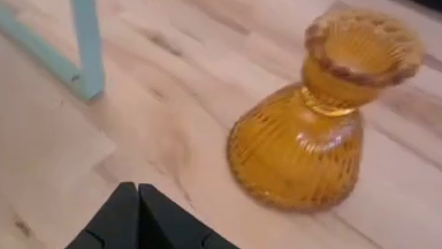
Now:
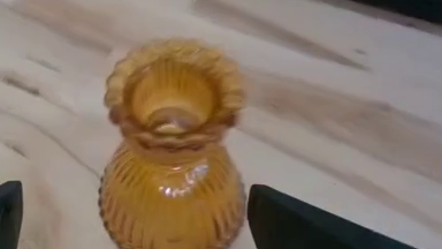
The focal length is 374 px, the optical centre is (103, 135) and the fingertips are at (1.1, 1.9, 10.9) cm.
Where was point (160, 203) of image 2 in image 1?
[291, 148]
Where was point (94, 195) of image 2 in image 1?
[222, 142]
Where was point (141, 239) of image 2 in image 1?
[266, 177]
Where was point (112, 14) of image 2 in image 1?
[252, 3]
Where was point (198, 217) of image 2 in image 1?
[323, 167]
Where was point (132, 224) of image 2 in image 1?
[263, 163]
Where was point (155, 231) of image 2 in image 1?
[278, 172]
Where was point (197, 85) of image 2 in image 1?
[375, 49]
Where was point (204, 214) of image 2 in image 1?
[328, 167]
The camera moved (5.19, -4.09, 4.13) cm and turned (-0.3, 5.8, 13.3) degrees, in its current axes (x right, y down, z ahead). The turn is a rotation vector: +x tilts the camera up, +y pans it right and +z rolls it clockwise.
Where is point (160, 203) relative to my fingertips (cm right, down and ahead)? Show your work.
Match in image 1: (291, 148)
Lens distortion: small
With the camera's turn undone = (291, 148) rotated by (0.3, -5.8, -13.3) degrees = (244, 108)
Shift in y = 108 - 203 = -95 px
Pixels from centre = 108 - 135 = -27 px
Depth = (focal length * move down - pixels from centre * move ahead) / shift = (374 * (-4.09) - (-27) * 4.13) / (-95) = (-1529.66 - (-111.51)) / (-95) = -1418.15 / (-95) = 14.9 cm
Right of the camera = (x - centre x) * depth / focal length = (160 - 103) * 14.9 / 374 = 2.3 cm
Down from the camera = (y - centre y) * depth / focal length = (203 - 135) * 14.9 / 374 = 2.7 cm
Offset = (right, down, depth) - fingertips = (2.3, 2.7, 14.9) - (1.1, 1.9, 10.9) = (1.2, 0.8, 4.0) cm
Between the fingers? no
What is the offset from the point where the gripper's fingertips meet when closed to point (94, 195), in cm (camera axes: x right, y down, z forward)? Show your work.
Match in image 1: (222, 142)
Lens distortion: small
With the camera's turn undone = (222, 142) rotated by (0.3, -5.8, -13.3) degrees = (180, 117)
Shift in x = 180 - 94 = 86 px
Pixels from centre = 180 - 103 = 77 px
Depth = (focal length * move right - pixels from centre * move ahead) / shift = (374 * 5.19 - 77 * 4.13) / 86 = (1941.06 - 318.01) / 86 = 1623.05 / 86 = 18.9 cm
Right of the camera = (x - centre x) * depth / focal length = (94 - 103) * 18.9 / 374 = -0.5 cm
Down from the camera = (y - centre y) * depth / focal length = (195 - 135) * 18.9 / 374 = 3.0 cm
Offset = (right, down, depth) - fingertips = (-0.5, 3.0, 18.9) - (1.1, 1.9, 10.9) = (-1.6, 1.1, 8.0) cm
Between the fingers? no
